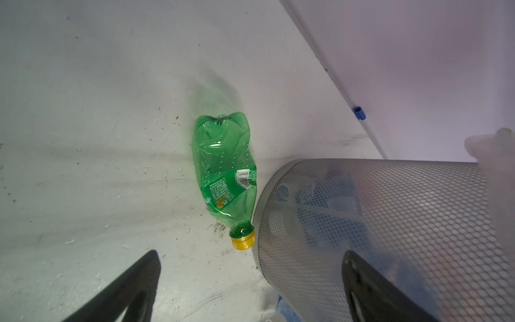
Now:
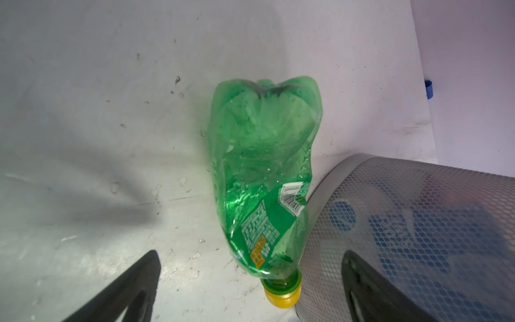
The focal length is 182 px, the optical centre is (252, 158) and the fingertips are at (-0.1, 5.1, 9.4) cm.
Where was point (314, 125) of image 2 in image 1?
[242, 134]
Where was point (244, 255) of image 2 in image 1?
[211, 201]
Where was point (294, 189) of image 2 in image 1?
[245, 174]
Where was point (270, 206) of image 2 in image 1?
[230, 183]
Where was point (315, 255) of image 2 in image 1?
[266, 221]
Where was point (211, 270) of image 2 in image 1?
[197, 229]
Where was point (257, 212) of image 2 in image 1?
[220, 182]
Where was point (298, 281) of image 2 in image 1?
[251, 231]
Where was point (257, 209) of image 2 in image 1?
[219, 180]
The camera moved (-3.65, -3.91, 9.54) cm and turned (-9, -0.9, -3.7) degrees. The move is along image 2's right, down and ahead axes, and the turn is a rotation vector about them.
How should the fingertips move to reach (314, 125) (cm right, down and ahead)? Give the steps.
Same point in image 1: (242, 134)
Lens distortion: small
With the camera's turn undone = (242, 134) rotated by (9, 0.9, 3.7) degrees = (247, 104)
Shift in x = 247 - 314 = -67 px
Pixels from centre = 247 - 252 = -5 px
Depth = (focal length * move right - pixels from centre * move ahead) / shift = (182 * (-3.65) - (-5) * 9.54) / (-67) = (-664.3 - (-47.7)) / (-67) = -616.6 / (-67) = 9.2 cm
Right of the camera: about 3.1 cm
Down from the camera: about -1.5 cm
From the fingertips = (right, down, depth) - fingertips = (3.1, -1.5, 9.2) - (-0.1, 5.1, 9.4) = (3.2, -6.6, -0.2) cm
If I closed now, would that point be between the fingertips? no
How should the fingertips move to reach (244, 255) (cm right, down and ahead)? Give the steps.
Same point in image 1: (211, 201)
Lens distortion: small
With the camera's turn undone = (211, 201) rotated by (9, 0.9, 3.7) degrees = (213, 169)
Shift in y = 169 - 255 = -86 px
Pixels from centre = 169 - 158 = 11 px
Depth = (focal length * move down - pixels from centre * move ahead) / shift = (182 * (-3.91) - 11 * 9.54) / (-86) = (-711.62 - 104.94) / (-86) = -816.56 / (-86) = 9.5 cm
Right of the camera: about -0.4 cm
Down from the camera: about 4.7 cm
From the fingertips = (right, down, depth) - fingertips = (-0.4, 4.7, 9.5) - (-0.1, 5.1, 9.4) = (-0.3, -0.4, 0.1) cm
If I closed now, would that point be between the fingertips? yes
